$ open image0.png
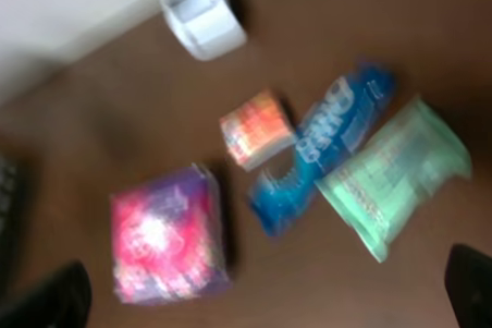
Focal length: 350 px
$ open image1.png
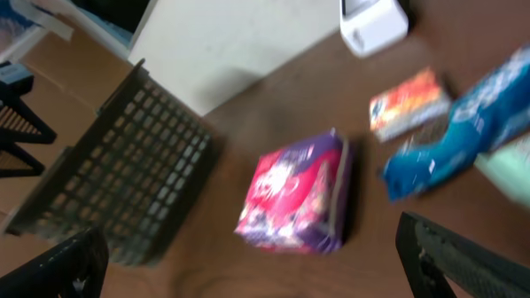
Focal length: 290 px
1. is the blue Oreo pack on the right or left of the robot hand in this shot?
right
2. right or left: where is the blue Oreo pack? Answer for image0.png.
right
